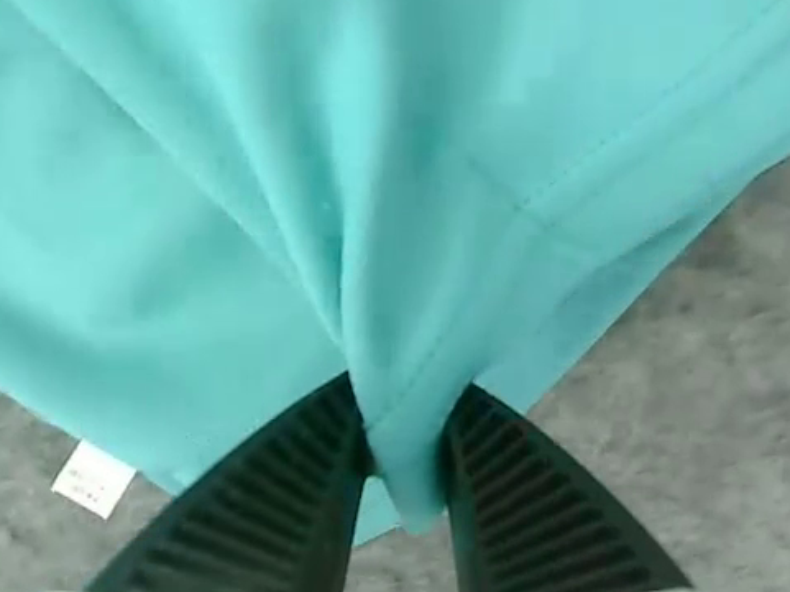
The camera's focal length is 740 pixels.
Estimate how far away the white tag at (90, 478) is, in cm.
18.5
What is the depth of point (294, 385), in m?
0.158
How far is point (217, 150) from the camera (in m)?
0.135
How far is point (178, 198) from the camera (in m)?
0.142
